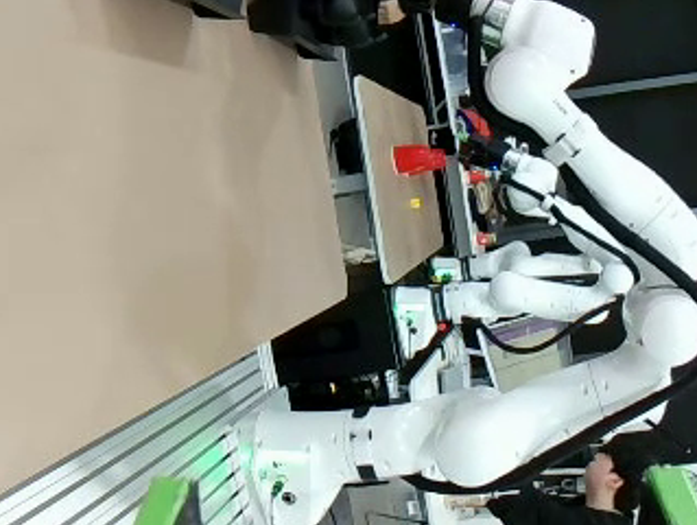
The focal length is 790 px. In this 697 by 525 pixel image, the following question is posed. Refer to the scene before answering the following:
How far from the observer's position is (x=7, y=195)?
535mm

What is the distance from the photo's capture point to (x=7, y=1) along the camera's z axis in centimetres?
54.8

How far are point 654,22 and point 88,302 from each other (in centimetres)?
479.9

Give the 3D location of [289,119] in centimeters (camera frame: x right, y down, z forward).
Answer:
(-9.1, -21.7, 119.1)

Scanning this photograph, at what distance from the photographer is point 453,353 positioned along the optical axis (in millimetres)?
2885

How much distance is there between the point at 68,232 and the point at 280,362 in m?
1.764

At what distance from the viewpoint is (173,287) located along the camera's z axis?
0.768 meters

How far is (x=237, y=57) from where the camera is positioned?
1012 mm

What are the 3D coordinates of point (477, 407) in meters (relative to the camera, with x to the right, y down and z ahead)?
(0.180, 0.206, 1.097)

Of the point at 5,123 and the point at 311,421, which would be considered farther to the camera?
the point at 311,421

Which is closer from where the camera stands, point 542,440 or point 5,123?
point 5,123

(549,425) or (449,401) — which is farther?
(449,401)

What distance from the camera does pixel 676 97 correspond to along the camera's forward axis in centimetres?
463.1

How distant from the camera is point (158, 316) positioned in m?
0.730

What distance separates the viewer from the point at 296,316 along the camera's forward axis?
109.3 cm

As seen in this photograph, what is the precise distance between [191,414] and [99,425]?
0.436m

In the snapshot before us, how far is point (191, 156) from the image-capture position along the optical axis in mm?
844

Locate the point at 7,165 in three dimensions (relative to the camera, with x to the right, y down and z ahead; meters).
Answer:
(-0.248, -0.070, 0.536)

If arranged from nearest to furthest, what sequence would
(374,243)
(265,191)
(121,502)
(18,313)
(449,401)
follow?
(18,313), (121,502), (265,191), (449,401), (374,243)

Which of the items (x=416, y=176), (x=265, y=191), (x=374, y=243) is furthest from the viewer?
(x=416, y=176)

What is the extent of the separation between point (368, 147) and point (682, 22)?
3.388m

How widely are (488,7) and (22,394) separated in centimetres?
81.3

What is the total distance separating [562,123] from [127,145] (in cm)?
55.6
